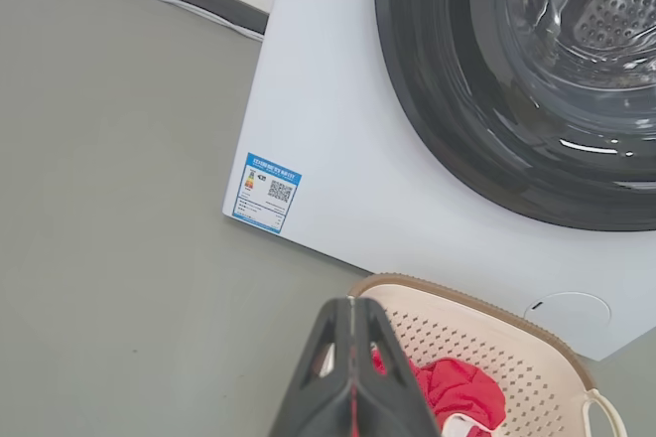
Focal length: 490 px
Prompt: What's the actual width across the blue-edged label? (in m)
Response: 0.077

Prompt: Depth-wise, the white washer or the handle at (596, 397): which comes first?
Response: handle

Prompt: Camera distance of the blue-edged label? (in m)
Response: 0.664

